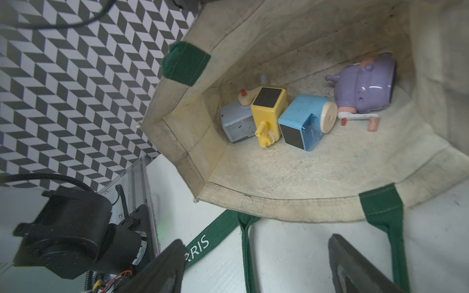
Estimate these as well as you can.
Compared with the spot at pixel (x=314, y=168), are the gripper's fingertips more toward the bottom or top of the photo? The gripper's fingertips are nearer the bottom of the photo than the spot at pixel (x=314, y=168).
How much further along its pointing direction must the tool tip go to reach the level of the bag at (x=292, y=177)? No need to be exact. About 0.14 meters, forward only.
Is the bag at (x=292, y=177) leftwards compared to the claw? no
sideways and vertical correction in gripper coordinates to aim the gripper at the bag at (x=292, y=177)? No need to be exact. Move 0.07 meters to the right and 0.06 meters down.
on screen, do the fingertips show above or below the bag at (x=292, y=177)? The fingertips appear below the bag at (x=292, y=177) in the 2D image.
